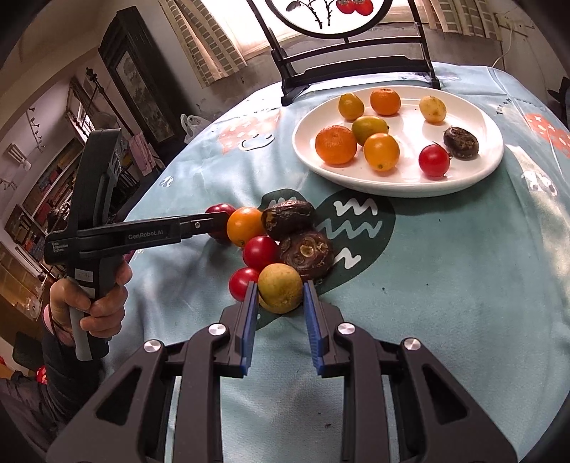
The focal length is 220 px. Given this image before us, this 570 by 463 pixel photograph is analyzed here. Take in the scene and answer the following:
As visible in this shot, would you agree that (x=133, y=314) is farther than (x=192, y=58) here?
No

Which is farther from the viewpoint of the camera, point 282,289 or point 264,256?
point 264,256

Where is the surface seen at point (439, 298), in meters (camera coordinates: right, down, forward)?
(0.102, 0.043, 0.111)

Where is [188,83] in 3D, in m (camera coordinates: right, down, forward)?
(-0.692, -1.103, 1.237)

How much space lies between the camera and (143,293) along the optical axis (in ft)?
0.74

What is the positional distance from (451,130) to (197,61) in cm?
125.3

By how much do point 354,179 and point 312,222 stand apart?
4.9cm

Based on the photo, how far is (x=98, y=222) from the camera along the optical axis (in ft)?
0.41

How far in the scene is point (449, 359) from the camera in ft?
0.28

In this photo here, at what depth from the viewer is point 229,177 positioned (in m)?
0.31

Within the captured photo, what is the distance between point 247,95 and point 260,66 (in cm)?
24.1

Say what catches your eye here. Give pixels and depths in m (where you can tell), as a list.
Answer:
- white oval plate (474,175)
- black wooden stand (356,68): 0.368 m
- yellow-brown round fruit (280,289): 0.121 m

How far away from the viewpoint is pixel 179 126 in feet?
4.42

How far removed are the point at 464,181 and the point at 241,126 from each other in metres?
0.43

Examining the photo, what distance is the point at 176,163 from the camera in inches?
18.11

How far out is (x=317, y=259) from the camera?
0.504 ft

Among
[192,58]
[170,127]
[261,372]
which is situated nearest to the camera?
[261,372]

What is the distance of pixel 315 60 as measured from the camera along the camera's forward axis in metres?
0.86
